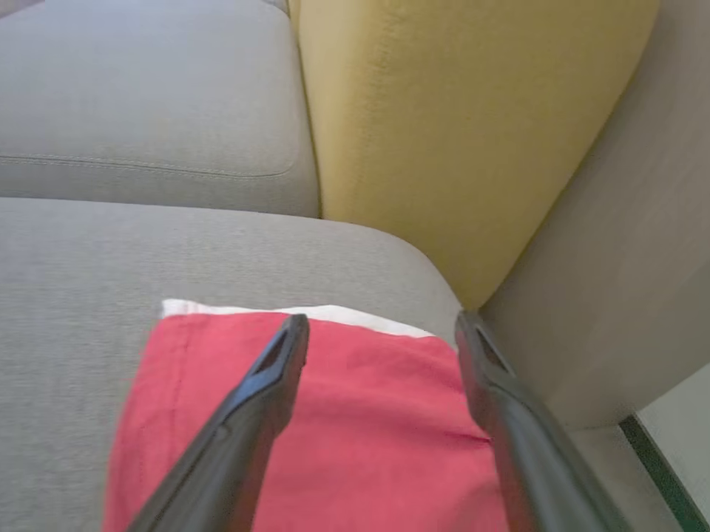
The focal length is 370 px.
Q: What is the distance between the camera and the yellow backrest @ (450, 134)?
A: Approx. 38.8 centimetres.
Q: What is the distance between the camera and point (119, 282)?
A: Approx. 24.8 centimetres.
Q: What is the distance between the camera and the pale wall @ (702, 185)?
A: Approx. 33.1 centimetres.
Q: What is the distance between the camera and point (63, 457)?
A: Approx. 16.0 centimetres.
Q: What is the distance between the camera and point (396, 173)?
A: Approx. 41.6 centimetres.
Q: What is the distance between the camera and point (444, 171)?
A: Approx. 41.5 centimetres.
